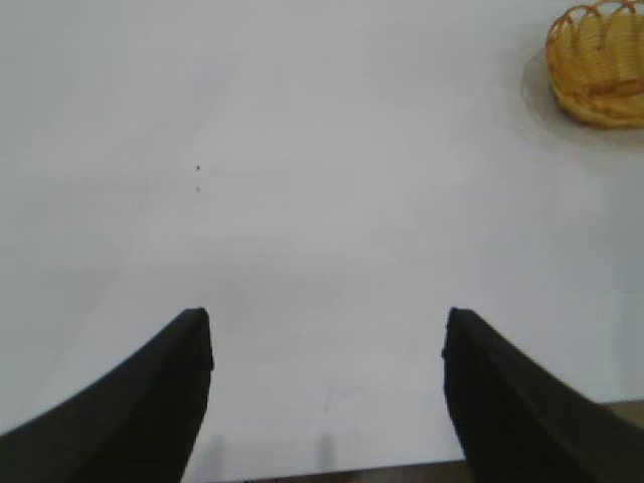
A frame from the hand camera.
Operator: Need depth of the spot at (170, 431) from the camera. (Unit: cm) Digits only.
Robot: 9.5
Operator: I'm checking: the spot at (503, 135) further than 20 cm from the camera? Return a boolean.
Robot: True
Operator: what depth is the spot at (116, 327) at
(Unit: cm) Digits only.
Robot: 35.3
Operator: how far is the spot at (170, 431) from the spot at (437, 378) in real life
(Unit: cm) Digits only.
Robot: 27.0
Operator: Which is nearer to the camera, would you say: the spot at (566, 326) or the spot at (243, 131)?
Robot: spot at (566, 326)
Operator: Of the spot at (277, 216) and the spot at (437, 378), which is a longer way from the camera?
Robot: spot at (277, 216)
